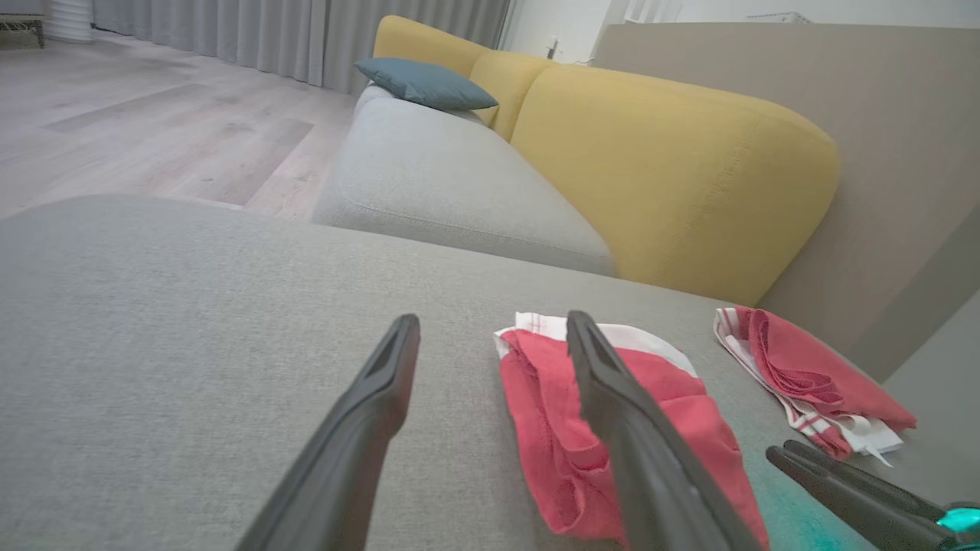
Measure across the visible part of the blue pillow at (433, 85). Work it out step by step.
Actual span ≈ 64.7 cm
Endpoints: (356, 63), (496, 104)
Apparent span = √((496 − 356)² + (104 − 63)²) = 146 px
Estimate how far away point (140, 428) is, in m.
0.171
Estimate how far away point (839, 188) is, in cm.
70.4
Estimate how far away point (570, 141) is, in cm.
109.0
